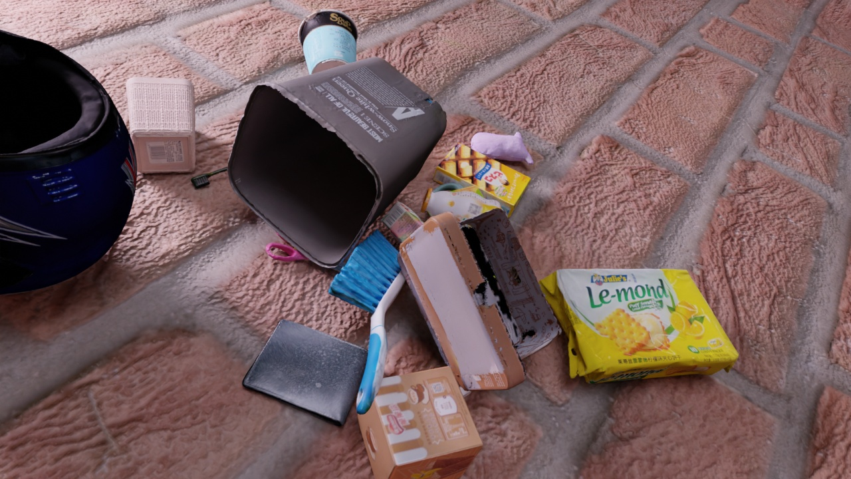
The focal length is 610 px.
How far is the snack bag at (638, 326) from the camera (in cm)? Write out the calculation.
Edge pixels: (568, 366), (738, 352)
Real span: about 22.8 cm
Span in the image = sqrt((738 - 568)^2 + (366 - 352)^2) = 171 px
Distance = focal length * real span / span in the image = 610 * 22.8 / 171 = 81.3 cm
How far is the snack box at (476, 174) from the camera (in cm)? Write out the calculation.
Edge pixels: (443, 158), (521, 197)
Real span: about 14.2 cm
Span in the image = sqrt((521 - 443)^2 + (197 - 158)^2) = 87 px
Distance = focal length * real span / span in the image = 610 * 14.2 / 87 = 99.6 cm
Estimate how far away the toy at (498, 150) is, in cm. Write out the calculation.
Edge pixels: (470, 146), (531, 156)
Real span: about 10.9 cm
Span in the image = sqrt((531 - 470)^2 + (156 - 146)^2) = 62 px
Distance = focal length * real span / span in the image = 610 * 10.9 / 62 = 107.2 cm
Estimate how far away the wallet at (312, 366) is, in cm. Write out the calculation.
Edge pixels: (261, 350), (358, 390)
Real span: about 11.8 cm
Span in the image = sqrt((358 - 261)^2 + (390 - 350)^2) = 105 px
Distance = focal length * real span / span in the image = 610 * 11.8 / 105 = 68.6 cm
